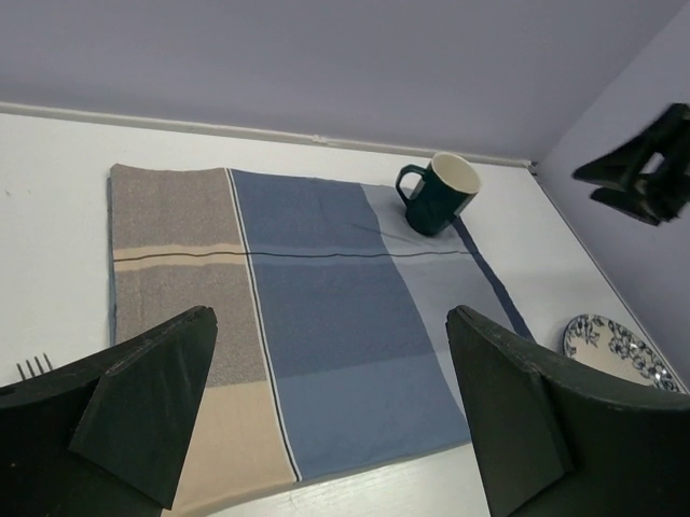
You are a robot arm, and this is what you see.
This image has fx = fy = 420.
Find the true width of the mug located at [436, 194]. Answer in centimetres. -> The mug located at [436, 194]: about 11.3 cm.
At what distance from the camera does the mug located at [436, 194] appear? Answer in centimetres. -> Approximately 60.0 cm.
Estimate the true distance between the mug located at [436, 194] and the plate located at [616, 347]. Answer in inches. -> Estimated: 15.1 in.
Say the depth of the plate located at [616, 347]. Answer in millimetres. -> Depth: 663 mm.
